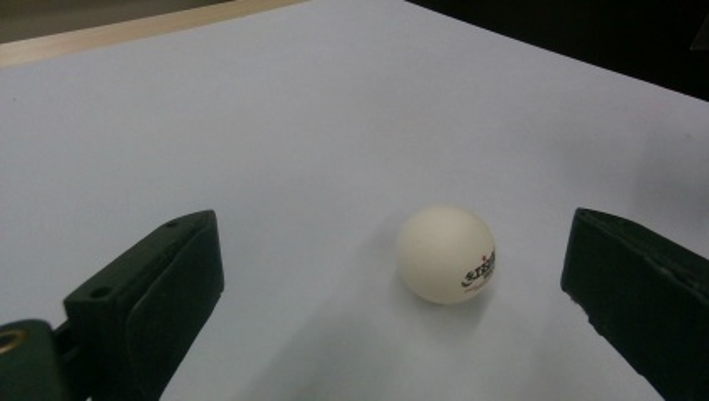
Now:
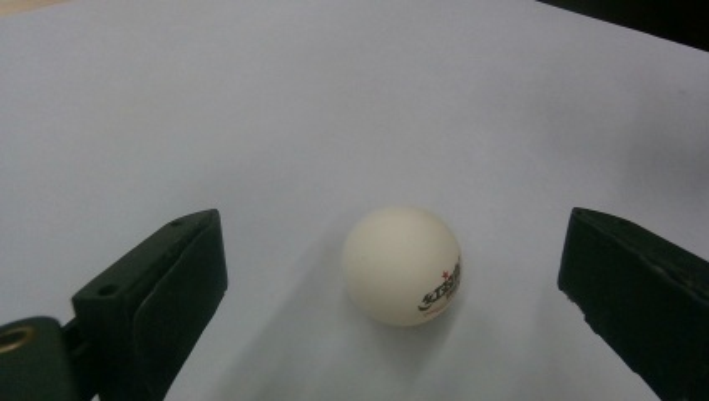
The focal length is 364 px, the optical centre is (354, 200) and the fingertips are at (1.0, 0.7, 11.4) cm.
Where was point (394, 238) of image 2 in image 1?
[442, 227]
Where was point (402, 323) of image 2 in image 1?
[445, 301]
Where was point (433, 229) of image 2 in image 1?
[473, 223]
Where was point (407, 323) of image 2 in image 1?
[449, 301]
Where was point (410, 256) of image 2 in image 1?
[456, 241]
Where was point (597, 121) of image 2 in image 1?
[609, 155]
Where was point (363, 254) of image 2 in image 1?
[418, 239]
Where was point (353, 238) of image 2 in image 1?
[405, 230]
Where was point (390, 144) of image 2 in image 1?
[427, 164]
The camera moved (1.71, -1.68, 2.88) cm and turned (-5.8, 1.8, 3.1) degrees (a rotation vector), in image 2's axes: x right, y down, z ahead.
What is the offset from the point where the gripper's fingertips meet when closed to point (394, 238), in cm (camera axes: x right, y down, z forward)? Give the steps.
Same point in image 1: (442, 227)
Lens distortion: small
Without the rotation = (442, 227) rotated by (5.8, -1.8, -3.1) degrees = (430, 186)
Shift in y = 186 − 238 = -52 px
Pixels from centre = 186 − 200 = -14 px
Depth = (focal length × move down − pixels from centre × move ahead) / shift = (364 × (-1.68) − (-14) × 2.88) / (-52) = (-611.52 − (-40.32)) / (-52) = -571.2 / (-52) = 11.0 cm
Right of the camera = (x − centre x) × depth / focal length = (394 − 354) × 11.0 / 364 = 1.2 cm
Down from the camera = (y − centre y) × depth / focal length = (238 − 200) × 11.0 / 364 = 1.1 cm
Offset = (right, down, depth) − fingertips = (1.2, 1.1, 11.0) − (1.0, 0.7, 11.4) = (0.2, 0.4, -0.4) cm
Between the fingers? yes
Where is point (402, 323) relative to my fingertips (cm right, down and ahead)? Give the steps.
Same point in image 1: (445, 301)
Lens distortion: small
Without the rotation = (445, 301) rotated by (5.8, -1.8, -3.1) degrees = (435, 257)
Shift in y = 257 − 323 = -66 px
Pixels from centre = 257 − 200 = 57 px
Depth = (focal length × move down − pixels from centre × move ahead) / shift = (364 × (-1.68) − 57 × 2.88) / (-66) = (-611.52 − 164.16) / (-66) = -775.68 / (-66) = 11.8 cm
Right of the camera = (x − centre x) × depth / focal length = (402 − 354) × 11.8 / 364 = 1.6 cm
Down from the camera = (y − centre y) × depth / focal length = (323 − 200) × 11.8 / 364 = 4.0 cm
Offset = (right, down, depth) − fingertips = (1.6, 4.0, 11.8) − (1.0, 0.7, 11.4) = (0.6, 3.3, 0.4) cm
Between the fingers? no
